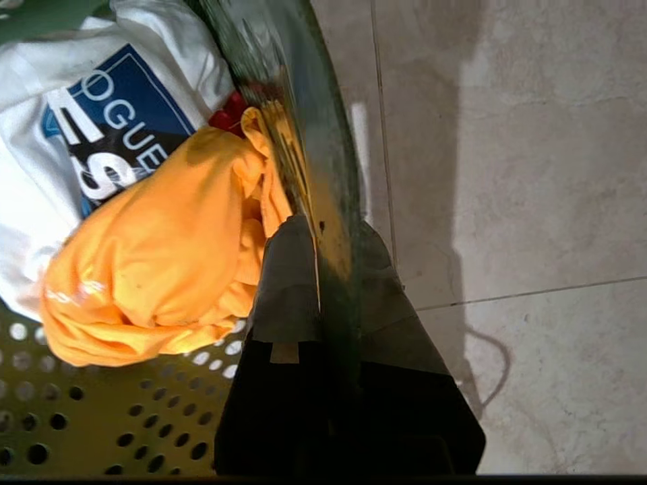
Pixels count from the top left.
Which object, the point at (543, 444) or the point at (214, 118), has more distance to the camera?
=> The point at (543, 444).
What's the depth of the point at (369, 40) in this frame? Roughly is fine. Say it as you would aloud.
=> Thirty-nine centimetres.
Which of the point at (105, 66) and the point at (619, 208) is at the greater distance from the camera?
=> The point at (619, 208).
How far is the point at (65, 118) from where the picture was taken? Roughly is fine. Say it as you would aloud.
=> Thirty-two centimetres.
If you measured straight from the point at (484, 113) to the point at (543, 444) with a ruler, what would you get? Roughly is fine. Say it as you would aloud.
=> Forty-six centimetres.
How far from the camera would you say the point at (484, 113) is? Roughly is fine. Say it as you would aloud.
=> Forty-two centimetres.
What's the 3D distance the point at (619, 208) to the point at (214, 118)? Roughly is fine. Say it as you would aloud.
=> Forty-three centimetres.
